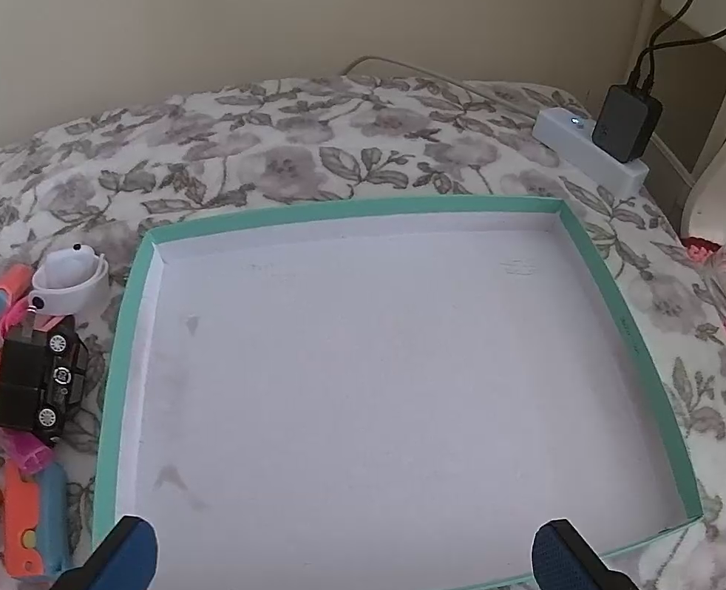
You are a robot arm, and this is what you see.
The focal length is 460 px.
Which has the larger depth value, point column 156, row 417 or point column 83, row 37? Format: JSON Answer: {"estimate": "point column 83, row 37"}
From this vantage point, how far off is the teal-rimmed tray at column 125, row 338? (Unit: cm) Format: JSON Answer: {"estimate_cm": 23.2}
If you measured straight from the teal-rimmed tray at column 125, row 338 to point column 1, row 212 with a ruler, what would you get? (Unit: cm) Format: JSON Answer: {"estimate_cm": 30.8}
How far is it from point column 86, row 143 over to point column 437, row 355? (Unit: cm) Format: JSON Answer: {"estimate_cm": 46.7}
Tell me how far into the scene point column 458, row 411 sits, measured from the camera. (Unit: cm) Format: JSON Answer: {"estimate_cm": 23.0}
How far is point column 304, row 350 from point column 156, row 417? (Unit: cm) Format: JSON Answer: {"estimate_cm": 9.2}
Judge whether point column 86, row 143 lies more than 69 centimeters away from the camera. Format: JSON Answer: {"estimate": false}
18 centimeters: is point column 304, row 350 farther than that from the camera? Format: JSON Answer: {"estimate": true}
